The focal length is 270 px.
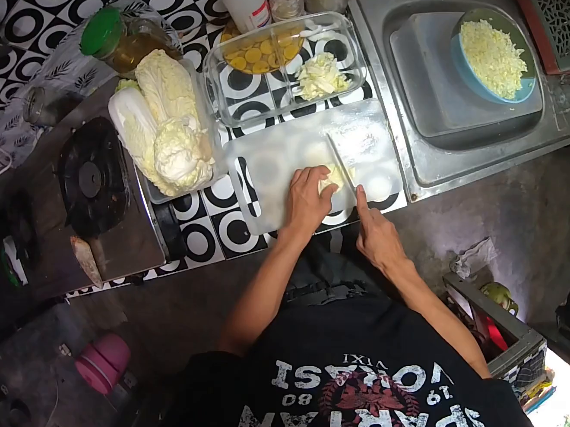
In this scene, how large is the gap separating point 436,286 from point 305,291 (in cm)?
122.4

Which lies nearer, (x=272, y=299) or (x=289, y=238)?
(x=272, y=299)

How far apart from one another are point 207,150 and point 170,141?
2.49 inches

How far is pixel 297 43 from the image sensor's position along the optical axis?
0.452 m

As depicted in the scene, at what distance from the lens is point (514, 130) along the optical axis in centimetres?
49.2

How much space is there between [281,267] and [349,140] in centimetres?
26.7

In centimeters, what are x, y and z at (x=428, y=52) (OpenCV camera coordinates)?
(27.1, -32.0, 39.8)

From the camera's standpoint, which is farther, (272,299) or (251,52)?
(251,52)

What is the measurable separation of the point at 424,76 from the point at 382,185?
0.813 feet

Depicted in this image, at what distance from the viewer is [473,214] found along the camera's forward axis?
4.111ft

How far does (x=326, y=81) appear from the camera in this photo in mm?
432

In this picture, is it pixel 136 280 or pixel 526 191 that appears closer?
pixel 136 280

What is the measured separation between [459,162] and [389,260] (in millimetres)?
271

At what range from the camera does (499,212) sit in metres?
1.224

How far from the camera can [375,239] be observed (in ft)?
1.381

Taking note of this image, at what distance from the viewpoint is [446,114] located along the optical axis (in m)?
0.425

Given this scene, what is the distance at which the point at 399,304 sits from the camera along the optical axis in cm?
38.3

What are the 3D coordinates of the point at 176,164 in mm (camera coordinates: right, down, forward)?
(-154, -65, 347)

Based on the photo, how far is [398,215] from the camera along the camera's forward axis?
1300 millimetres

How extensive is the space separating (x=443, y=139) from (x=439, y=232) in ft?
3.040

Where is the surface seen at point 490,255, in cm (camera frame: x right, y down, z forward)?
(126.3, 28.8, 128.2)
